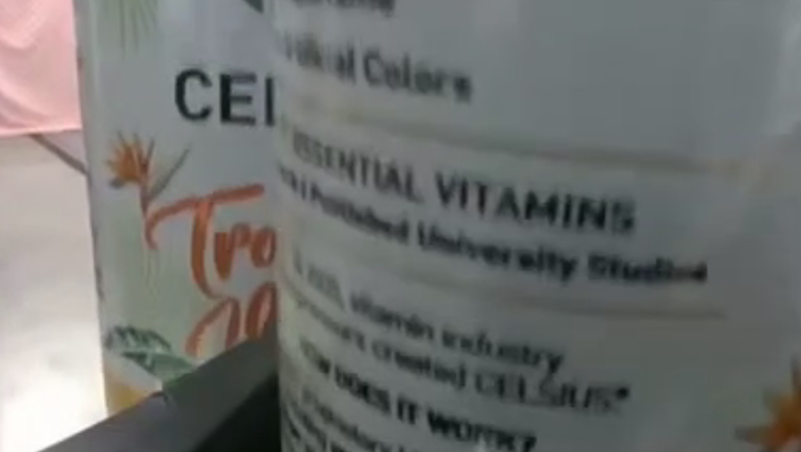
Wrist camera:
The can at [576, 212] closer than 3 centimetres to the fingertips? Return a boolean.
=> False
